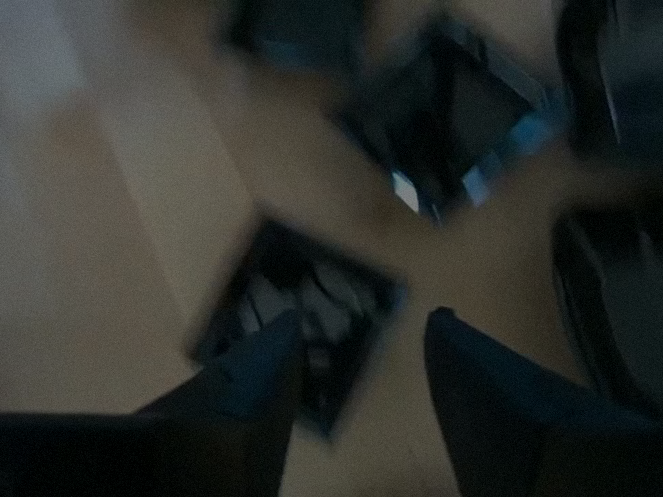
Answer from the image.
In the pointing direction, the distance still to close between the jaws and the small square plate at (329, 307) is two inches.
